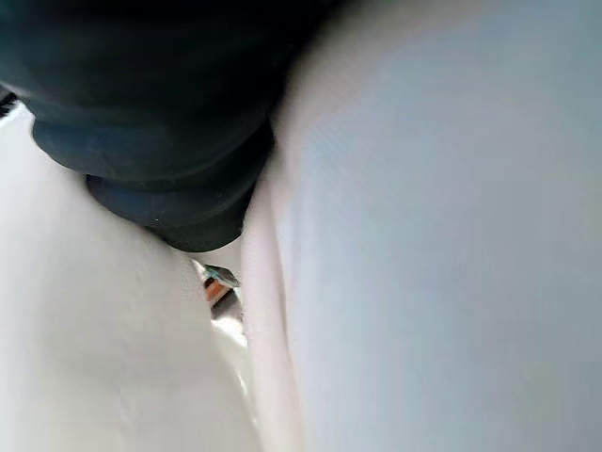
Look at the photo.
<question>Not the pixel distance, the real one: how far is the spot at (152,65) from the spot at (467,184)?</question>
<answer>Close to 7.7cm.</answer>
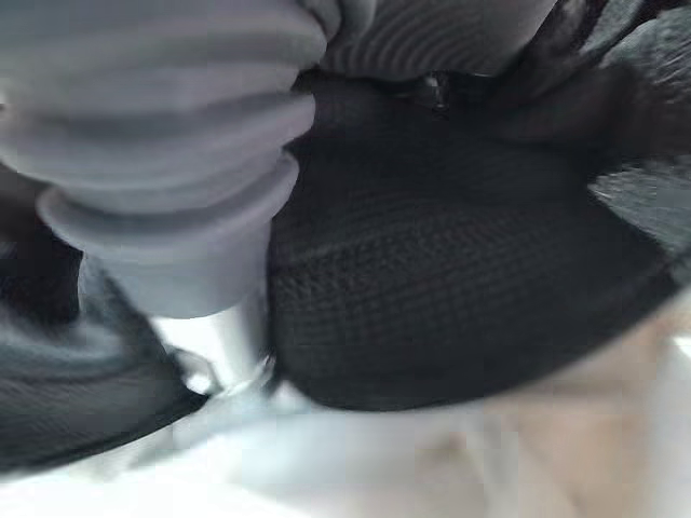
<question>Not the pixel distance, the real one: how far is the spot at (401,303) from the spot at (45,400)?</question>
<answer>Close to 7.5cm.</answer>
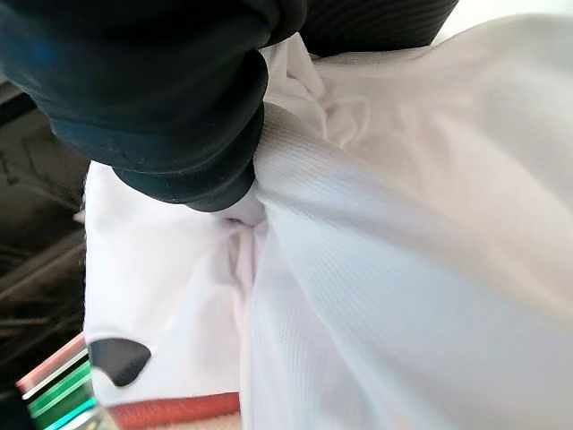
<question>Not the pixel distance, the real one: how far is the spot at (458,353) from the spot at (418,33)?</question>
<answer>Close to 18.4cm.</answer>
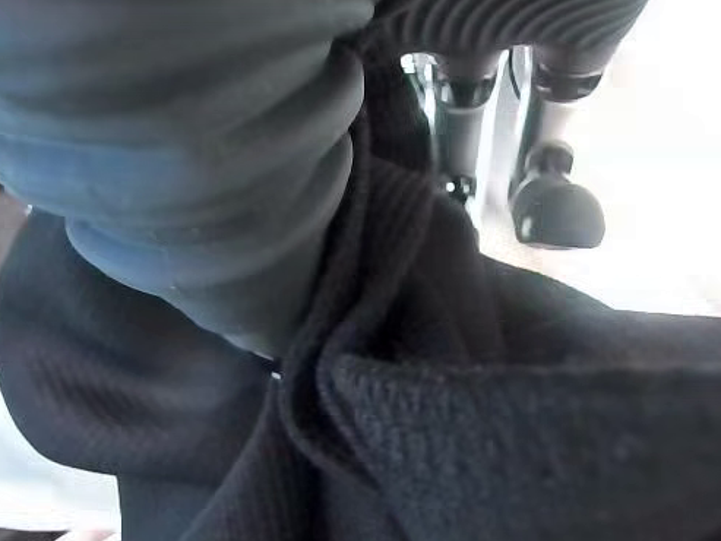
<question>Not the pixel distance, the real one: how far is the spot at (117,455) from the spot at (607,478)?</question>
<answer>Close to 7.6cm.</answer>
